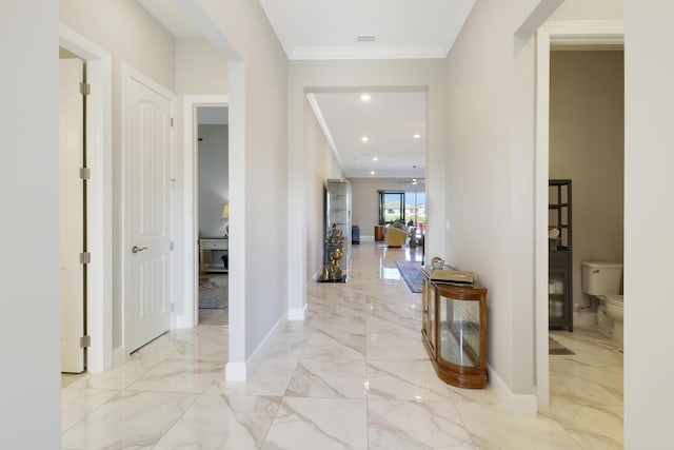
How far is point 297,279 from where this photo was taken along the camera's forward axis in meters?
3.68

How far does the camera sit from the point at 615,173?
3352 millimetres

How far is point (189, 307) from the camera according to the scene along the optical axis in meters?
3.45

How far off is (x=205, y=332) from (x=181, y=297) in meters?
0.49

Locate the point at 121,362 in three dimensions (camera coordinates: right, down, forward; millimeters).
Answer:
(-1785, 1135, 2607)

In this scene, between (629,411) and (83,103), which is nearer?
(629,411)

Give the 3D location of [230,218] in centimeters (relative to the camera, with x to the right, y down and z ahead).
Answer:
(-79, -5, 232)

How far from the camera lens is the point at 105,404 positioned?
203cm

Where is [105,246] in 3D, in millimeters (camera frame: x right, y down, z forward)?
(-1818, 166, 2475)

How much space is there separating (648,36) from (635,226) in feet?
1.88

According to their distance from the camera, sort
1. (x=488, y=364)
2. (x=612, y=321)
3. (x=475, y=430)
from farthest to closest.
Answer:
1. (x=612, y=321)
2. (x=488, y=364)
3. (x=475, y=430)

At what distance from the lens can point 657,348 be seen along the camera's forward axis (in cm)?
92

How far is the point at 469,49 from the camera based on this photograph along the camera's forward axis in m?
2.66

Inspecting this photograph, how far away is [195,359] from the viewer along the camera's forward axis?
2672 mm

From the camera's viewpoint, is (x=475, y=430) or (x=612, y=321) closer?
(x=475, y=430)

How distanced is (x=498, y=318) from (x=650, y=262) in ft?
4.23

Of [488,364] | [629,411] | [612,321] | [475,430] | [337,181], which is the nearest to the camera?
[629,411]

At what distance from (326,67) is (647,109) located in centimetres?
311

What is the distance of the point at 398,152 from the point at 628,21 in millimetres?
8343

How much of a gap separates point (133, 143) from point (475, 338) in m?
3.26

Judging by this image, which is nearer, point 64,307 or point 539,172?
point 539,172

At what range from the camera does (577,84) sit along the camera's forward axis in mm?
3342

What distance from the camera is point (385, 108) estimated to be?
5.38m
